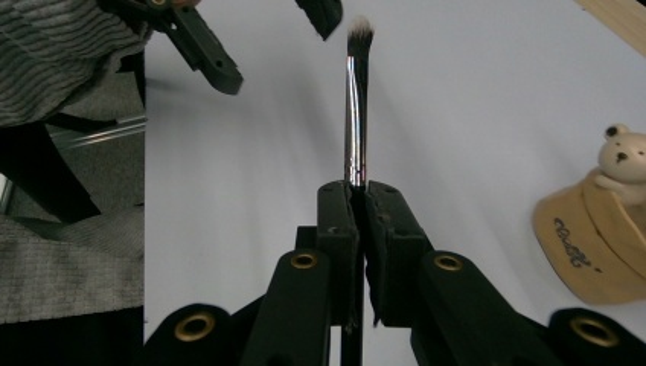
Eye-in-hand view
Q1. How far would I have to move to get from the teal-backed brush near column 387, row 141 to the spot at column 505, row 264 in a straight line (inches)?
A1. Not in the image.

Q2. depth check: the brush near column 354, row 98 beyond the spot at column 86, row 206? (Y/N)
A2. N.

